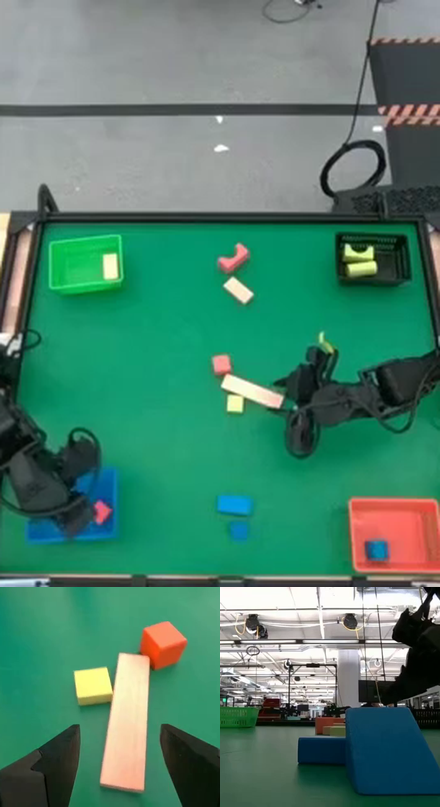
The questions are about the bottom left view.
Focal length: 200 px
In the actual world, the tan bar at (127, 721) is how far from the red cube at (162, 644)? Round it. Answer: approximately 0.07 meters
Width of the yellow block at (93, 684) please. Round it. Answer: approximately 0.03 meters
How wide does the hand have to open to take the red cube at (162, 644)? Round it. Answer: approximately 0.05 meters
